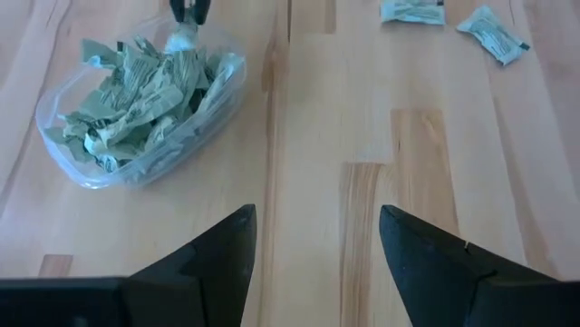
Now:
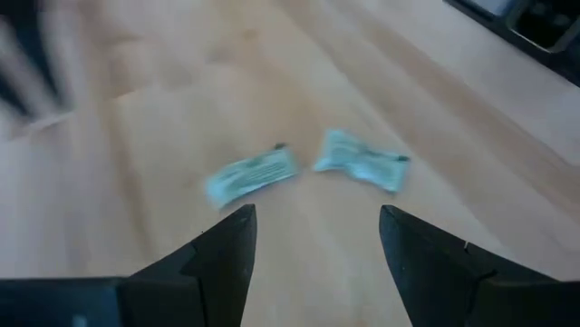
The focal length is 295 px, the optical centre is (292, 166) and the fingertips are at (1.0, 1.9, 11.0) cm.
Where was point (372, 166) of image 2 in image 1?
[499, 40]
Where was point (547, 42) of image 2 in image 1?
out of view
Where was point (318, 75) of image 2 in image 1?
out of view
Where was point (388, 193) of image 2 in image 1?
[499, 64]
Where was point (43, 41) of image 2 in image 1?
out of view
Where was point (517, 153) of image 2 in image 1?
out of view
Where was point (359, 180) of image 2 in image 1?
[484, 47]
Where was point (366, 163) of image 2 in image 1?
[497, 36]
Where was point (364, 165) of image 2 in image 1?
[494, 38]
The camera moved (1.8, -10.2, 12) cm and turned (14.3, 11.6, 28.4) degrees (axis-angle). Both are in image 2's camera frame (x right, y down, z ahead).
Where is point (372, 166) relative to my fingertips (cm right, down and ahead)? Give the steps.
Match in image 1: (499, 40)
Lens distortion: small
With the camera's turn undone = (499, 40) rotated by (-14.3, -11.6, -28.4) degrees = (356, 71)
Disparity in y = 71 − 166 = -95 px
Pixels from centre = 71 − 166 = -95 px
Depth = (focal length × move down − pixels from centre × move ahead) / disparity = (295 × (-10.2) − (-95) × 12) / (-95) = (-3009 − (-1140)) / (-95) = -1869 / (-95) = 19.7 cm
Right of the camera = (x − centre x) × depth / focal length = (372 − 292) × 19.7 / 295 = 5.3 cm
Down from the camera = (y − centre y) × depth / focal length = (166 − 166) × 19.7 / 295 = 0.0 cm
Offset = (right, down, depth) − fingertips = (5.3, 0.0, 19.7) − (1.0, 1.9, 11.0) = (4.3, -1.9, 8.7) cm
If I closed now, would that point be between the fingertips? no
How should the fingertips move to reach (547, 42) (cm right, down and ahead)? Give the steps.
Match in image 1: out of view, so can't triangulate
Depth by eye ≈ 22.0 cm
Right of the camera ≈ 19.3 cm
Down from the camera ≈ -9.4 cm
Offset = (right, down, depth) − fingertips = (19.3, -9.4, 22.0) − (1.0, 1.9, 11.0) = (18.3, -11.3, 11.0) cm
If I closed now, would that point be between the fingertips? no
